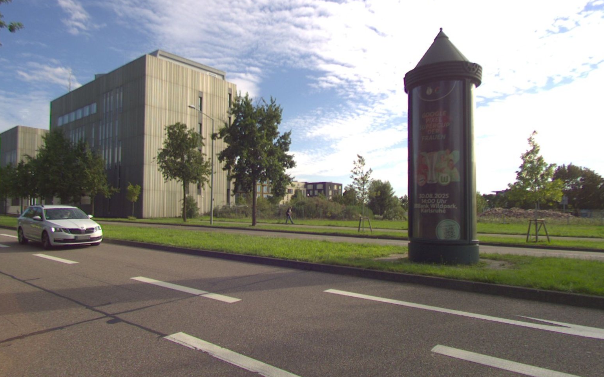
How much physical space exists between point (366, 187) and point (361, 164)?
150cm

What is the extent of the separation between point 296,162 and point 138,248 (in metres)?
19.6

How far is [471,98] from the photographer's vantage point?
8.88m

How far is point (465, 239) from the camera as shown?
861cm

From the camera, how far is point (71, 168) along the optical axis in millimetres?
54697

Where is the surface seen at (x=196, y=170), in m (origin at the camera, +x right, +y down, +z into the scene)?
(-9.89, -1.65, 36.16)

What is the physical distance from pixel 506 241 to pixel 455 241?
499 inches

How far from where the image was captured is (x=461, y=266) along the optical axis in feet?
27.6

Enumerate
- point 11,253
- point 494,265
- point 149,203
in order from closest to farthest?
1. point 494,265
2. point 11,253
3. point 149,203

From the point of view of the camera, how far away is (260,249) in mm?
10264

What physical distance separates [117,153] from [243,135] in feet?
118

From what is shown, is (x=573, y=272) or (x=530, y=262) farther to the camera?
(x=530, y=262)

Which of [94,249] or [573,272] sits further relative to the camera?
[94,249]

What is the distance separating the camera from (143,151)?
182 feet

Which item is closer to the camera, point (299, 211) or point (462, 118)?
point (462, 118)

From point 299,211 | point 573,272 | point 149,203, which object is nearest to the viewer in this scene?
point 573,272

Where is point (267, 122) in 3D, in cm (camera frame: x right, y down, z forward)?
(-285, -516, 3169)

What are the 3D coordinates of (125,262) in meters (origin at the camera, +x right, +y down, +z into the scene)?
(-4.56, 1.86, 9.78)

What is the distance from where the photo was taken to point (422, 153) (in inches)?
357

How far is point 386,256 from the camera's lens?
10087 mm

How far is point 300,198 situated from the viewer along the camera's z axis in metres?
76.1

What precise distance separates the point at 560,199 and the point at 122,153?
56.7 meters

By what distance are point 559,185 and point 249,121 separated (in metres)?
19.7
